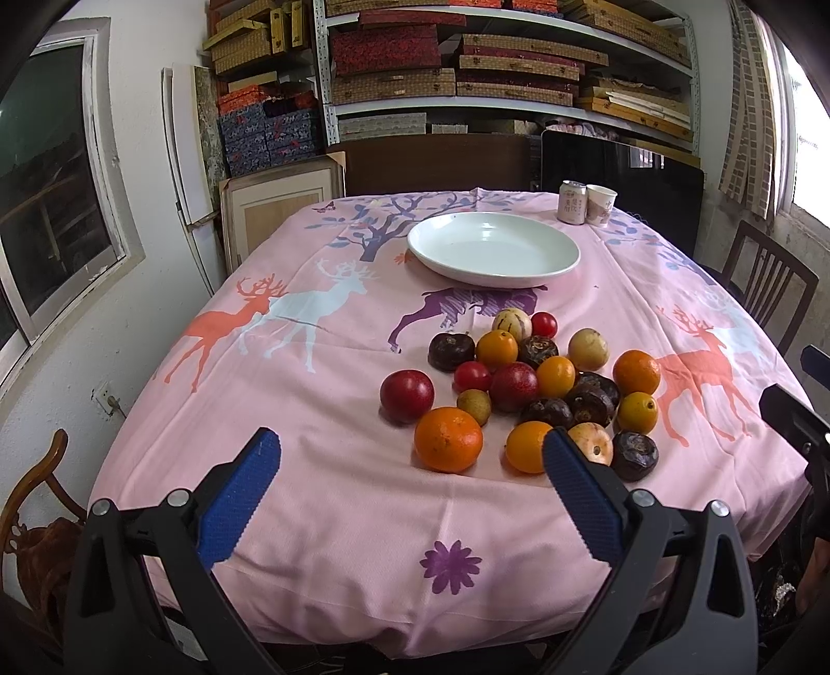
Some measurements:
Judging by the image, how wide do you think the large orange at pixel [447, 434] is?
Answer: 4.4 cm.
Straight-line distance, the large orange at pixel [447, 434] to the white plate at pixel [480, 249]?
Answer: 35.9 cm.
